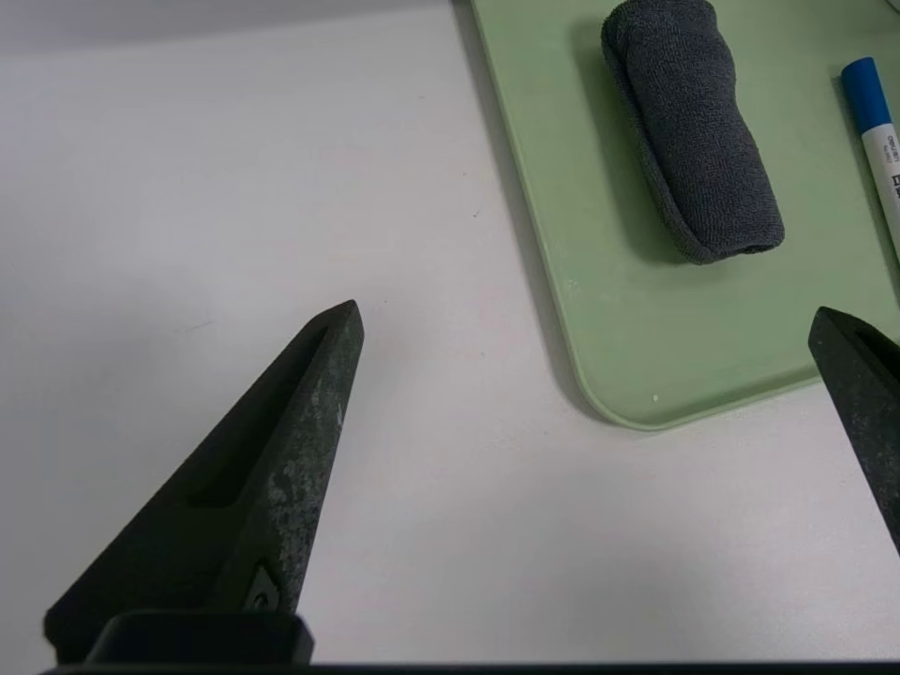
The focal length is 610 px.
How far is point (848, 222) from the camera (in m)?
0.317
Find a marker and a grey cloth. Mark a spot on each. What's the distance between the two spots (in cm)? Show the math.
Marker: pixel (861, 78), depth ≈ 31.7 cm
Grey cloth: pixel (665, 48), depth ≈ 26.6 cm
Difference in the image plane ≈ 11.6 cm
Depth difference = 31.7 − 26.6 = 5.1 cm
Total distance = √(difference in the image plane² + depth difference²) = √(11.6² + 5.1²) = 12.7 cm
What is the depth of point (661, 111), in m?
0.265
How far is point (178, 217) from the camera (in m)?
0.253
